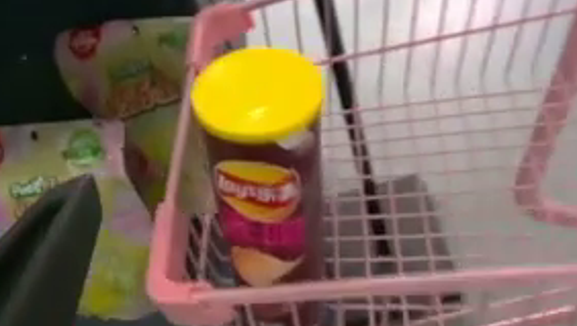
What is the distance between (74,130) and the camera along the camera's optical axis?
1.835 feet

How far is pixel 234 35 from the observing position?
1.976ft

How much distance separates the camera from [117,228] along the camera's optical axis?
0.583m

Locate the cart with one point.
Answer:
[471,281]

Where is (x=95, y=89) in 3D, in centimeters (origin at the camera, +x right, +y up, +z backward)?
(-19.2, 7.2, -68.2)

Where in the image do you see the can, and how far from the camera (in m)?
(260, 160), 0.349 m

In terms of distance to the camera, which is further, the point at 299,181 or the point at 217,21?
the point at 217,21

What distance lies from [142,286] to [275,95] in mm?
336

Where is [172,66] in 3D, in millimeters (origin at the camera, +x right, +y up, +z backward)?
(-109, 89, -649)

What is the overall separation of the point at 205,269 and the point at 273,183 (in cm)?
13.5

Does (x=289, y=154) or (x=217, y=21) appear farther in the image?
(x=217, y=21)

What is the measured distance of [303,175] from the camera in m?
0.364

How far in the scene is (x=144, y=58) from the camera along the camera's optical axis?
65.6cm

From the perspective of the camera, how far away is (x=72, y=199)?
0.360ft

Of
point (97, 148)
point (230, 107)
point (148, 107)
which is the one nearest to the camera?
point (230, 107)

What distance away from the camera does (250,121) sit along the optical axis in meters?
0.339

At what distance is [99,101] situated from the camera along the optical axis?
2.251 feet

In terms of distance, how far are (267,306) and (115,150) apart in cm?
20.9

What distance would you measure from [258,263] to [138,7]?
359 millimetres
